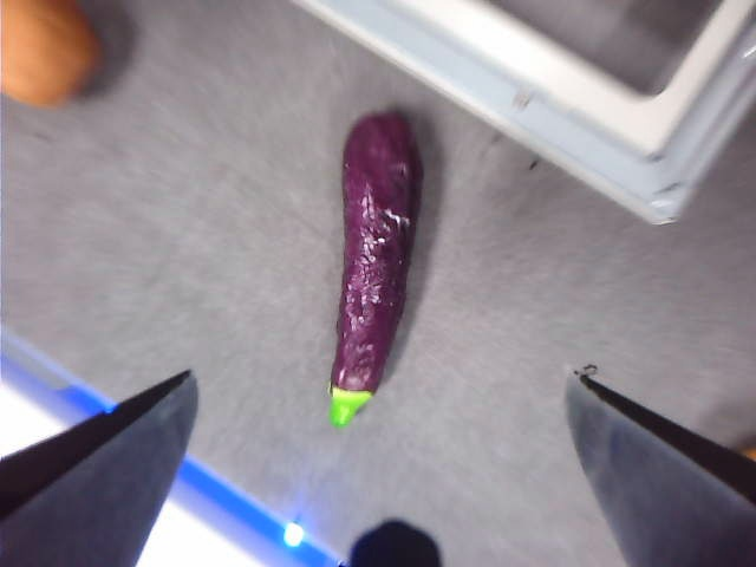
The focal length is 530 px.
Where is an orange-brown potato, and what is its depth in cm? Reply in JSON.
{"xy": [51, 46], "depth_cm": 26.2}
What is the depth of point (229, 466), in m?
0.323
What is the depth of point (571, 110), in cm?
24.2
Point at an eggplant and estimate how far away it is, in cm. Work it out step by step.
Pixel: (382, 180)
Edges: (370, 396), (385, 113)
Apparent size = √((385 - 370)² + (396 - 113)²) = 283 px
Real size ≈ 14.7 cm
Distance from the camera = focal length · real size / apparent size = 530 · 14.7 / 283 = 27.5 cm
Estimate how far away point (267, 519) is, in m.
0.325
